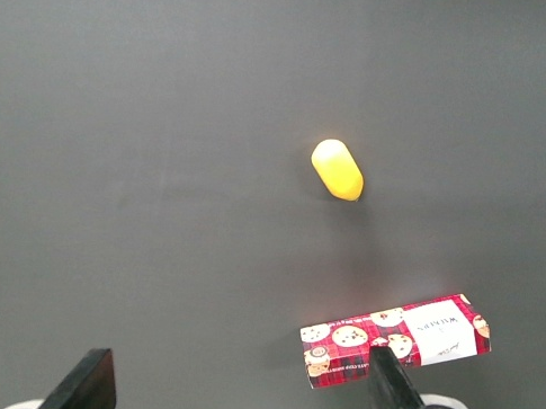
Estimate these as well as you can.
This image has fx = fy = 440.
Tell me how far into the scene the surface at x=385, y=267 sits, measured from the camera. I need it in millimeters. roughly 609 mm
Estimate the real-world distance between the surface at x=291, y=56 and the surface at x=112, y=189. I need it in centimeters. roughly 29.2 cm
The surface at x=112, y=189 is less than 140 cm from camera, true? yes
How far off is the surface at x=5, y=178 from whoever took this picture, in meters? roughly 0.579 m
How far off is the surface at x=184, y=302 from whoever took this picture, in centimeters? roughly 62.1 cm
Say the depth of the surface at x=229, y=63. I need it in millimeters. roughly 547 mm
